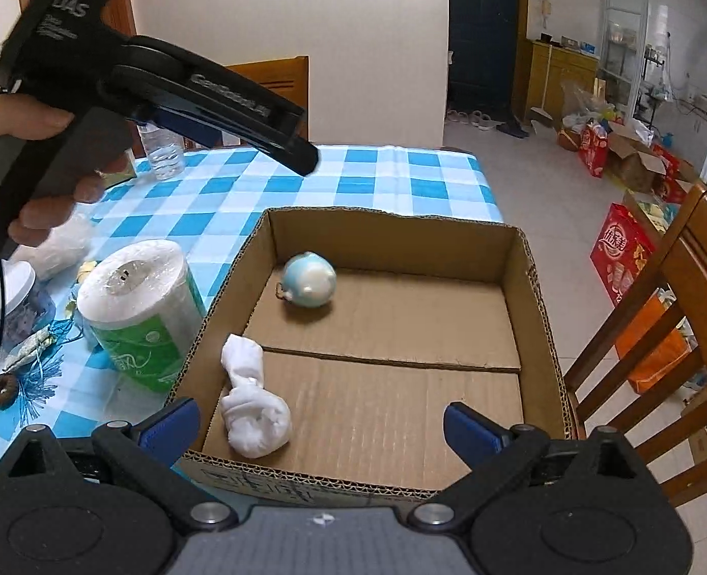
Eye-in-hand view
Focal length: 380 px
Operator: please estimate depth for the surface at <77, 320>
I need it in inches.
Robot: 13.7in
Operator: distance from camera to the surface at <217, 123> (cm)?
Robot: 13.8cm
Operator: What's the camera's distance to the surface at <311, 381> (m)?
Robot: 0.290m
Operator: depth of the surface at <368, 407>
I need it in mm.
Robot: 273mm
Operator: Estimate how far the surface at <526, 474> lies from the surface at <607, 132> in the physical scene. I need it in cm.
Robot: 323.0cm
